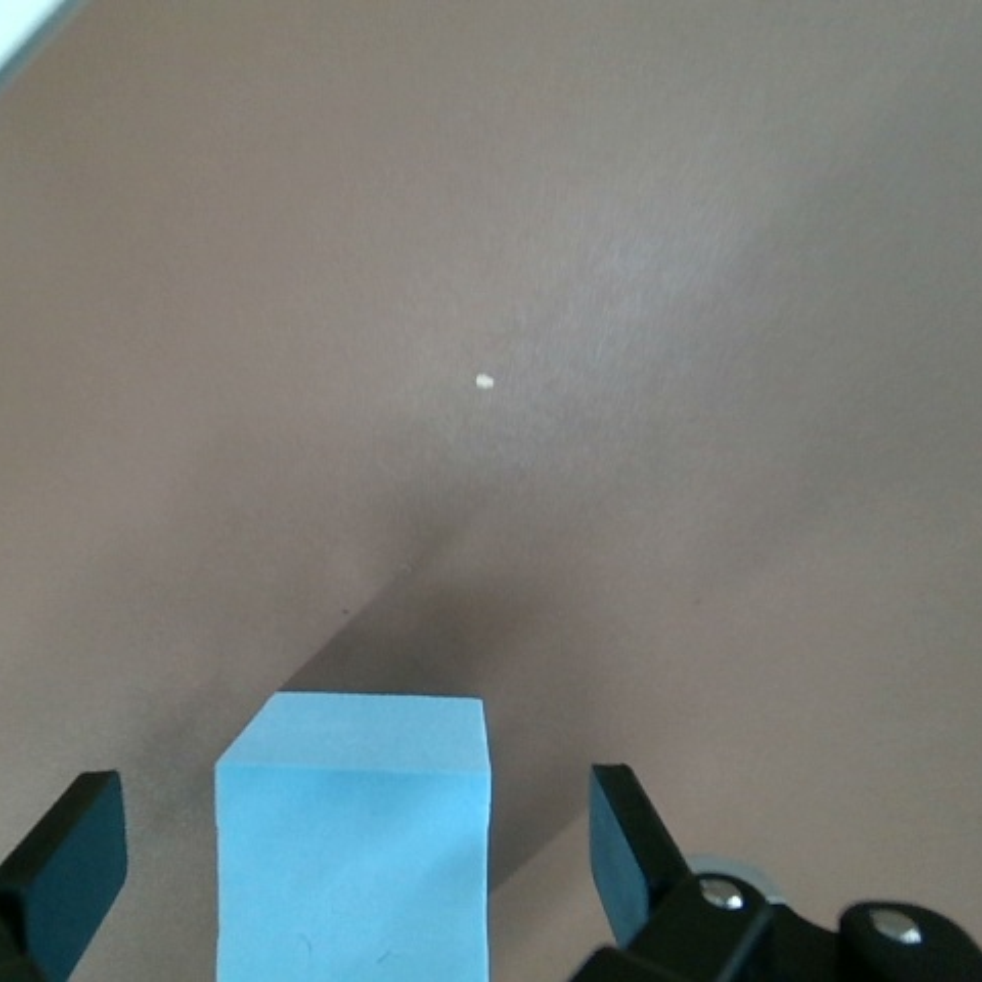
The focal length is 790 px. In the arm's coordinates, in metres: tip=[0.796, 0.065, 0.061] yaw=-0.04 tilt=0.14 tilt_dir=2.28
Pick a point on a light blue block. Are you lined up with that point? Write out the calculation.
Light blue block: pixel (352, 798)
Where the gripper would land: (364, 764)
Offset right in the image: about -0.003 m
Offset up in the image: about -0.006 m
Image right, in the arm's axes = (cos(yaw), sin(yaw)) = (cos(-0.04), sin(-0.04)) = (0.999, -0.040)
Image up, in the arm's axes = (-sin(yaw), cos(yaw)) = (0.040, 0.999)
Move = offset right * image right + offset up * image up = -0.003 * (0.999, -0.040) + (-0.006) * (0.040, 0.999) = (-0.003, -0.006) m
New position = tip + move = (0.796, 0.065) + (-0.003, -0.006) = (0.793, 0.059) m
Length of the move = sqrt((-0.003)^2 + (-0.006)^2) = 0.007 m
Lined up (within 0.02 m)? 0.007 < 0.02, so yes
